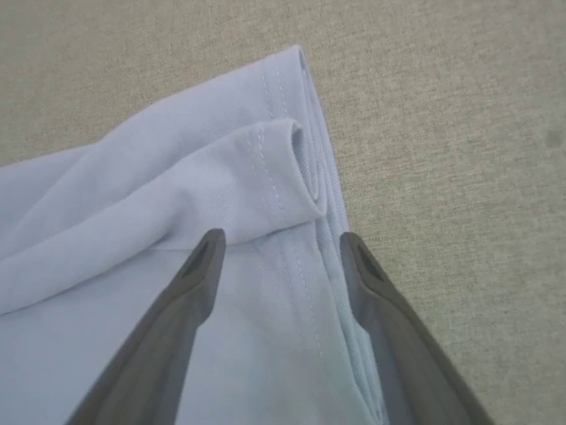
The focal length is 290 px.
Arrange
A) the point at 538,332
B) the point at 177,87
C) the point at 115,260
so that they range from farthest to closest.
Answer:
1. the point at 177,87
2. the point at 115,260
3. the point at 538,332

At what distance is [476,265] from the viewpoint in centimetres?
11.9

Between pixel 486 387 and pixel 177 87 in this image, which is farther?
pixel 177 87

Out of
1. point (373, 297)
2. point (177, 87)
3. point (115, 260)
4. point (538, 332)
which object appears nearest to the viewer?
point (373, 297)

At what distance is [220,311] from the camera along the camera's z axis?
0.443ft

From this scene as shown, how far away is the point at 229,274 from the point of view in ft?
0.440

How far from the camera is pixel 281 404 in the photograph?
0.127 meters

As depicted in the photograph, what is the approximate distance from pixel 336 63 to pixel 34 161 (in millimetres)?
180

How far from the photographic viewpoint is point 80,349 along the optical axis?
5.79 inches

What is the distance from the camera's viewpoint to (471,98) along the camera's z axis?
12.7 centimetres

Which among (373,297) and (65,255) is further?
(65,255)

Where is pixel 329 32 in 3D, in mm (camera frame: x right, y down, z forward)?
(24, -90, 145)

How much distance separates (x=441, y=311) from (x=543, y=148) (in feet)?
0.256

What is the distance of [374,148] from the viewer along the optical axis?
0.430 feet

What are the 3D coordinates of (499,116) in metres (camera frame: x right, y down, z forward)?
(0.091, -0.040, 0.123)

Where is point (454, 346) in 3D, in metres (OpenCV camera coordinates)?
(0.068, 0.053, 0.117)

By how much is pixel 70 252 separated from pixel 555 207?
0.213m

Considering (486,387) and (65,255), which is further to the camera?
(65,255)

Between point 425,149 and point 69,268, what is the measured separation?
176 millimetres

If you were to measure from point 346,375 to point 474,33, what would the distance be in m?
0.160

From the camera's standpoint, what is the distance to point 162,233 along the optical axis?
0.435 feet

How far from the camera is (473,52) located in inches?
5.10

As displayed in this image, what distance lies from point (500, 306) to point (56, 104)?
0.260 metres
